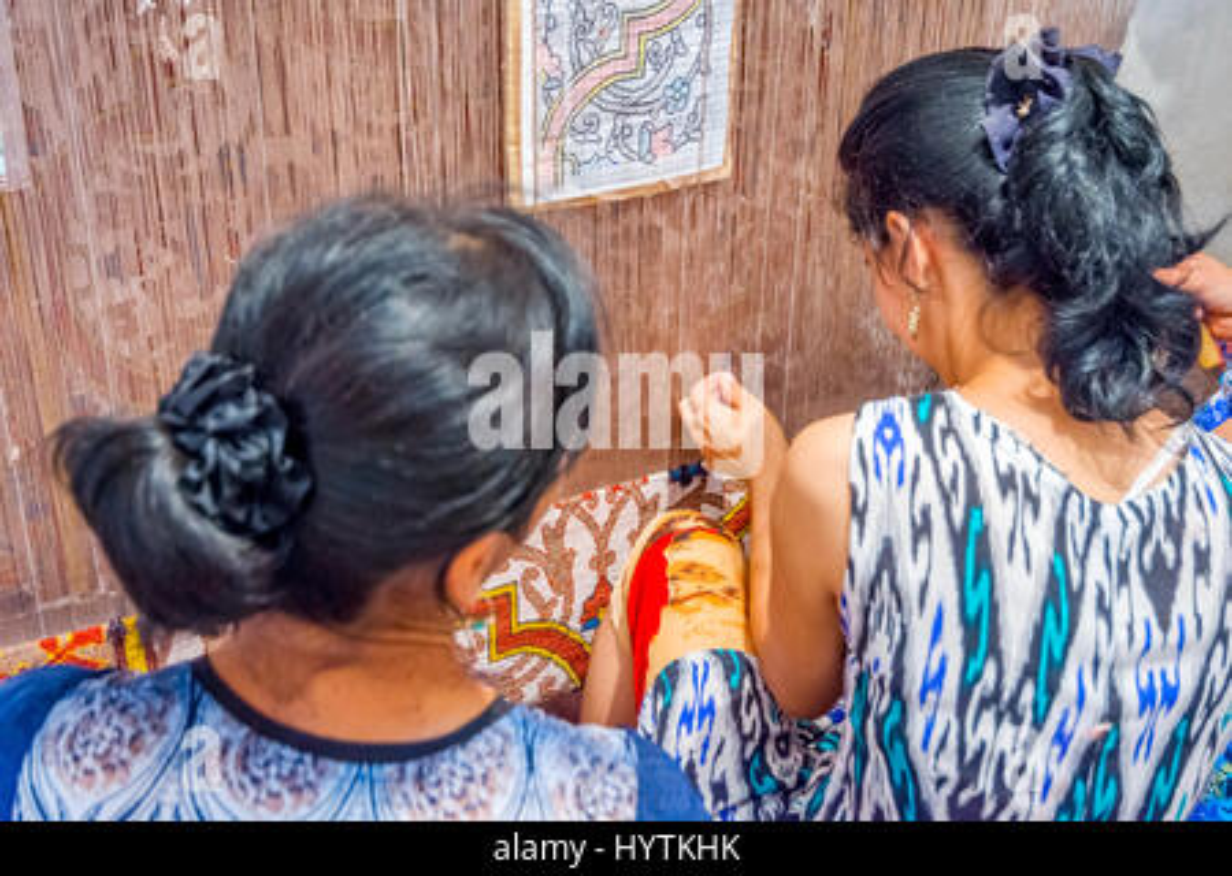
- estimated depth of the hair tie at pixel (234,447): 1.0 m
- the spot at (956,135) observed depth: 1.3 m
- camera-to-spot at (913,280) distance: 1.4 m
- the spot at (995,688) z-depth: 1.3 m
- measured depth of the spot at (989,710): 1.3 m
